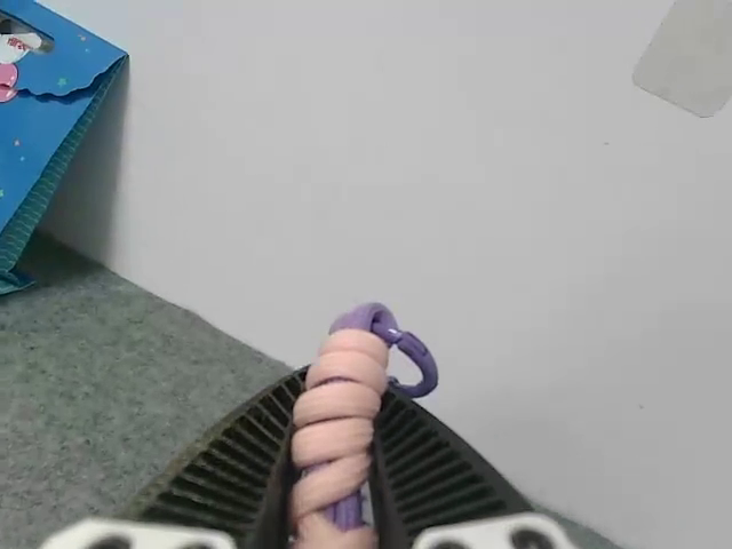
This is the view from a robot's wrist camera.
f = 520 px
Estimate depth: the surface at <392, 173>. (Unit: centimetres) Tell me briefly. 38 cm, roughly.
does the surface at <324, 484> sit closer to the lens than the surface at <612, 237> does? yes
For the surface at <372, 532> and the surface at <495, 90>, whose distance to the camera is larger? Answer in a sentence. The farther one is the surface at <495, 90>.
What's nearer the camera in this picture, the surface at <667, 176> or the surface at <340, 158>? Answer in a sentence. The surface at <667, 176> is closer.
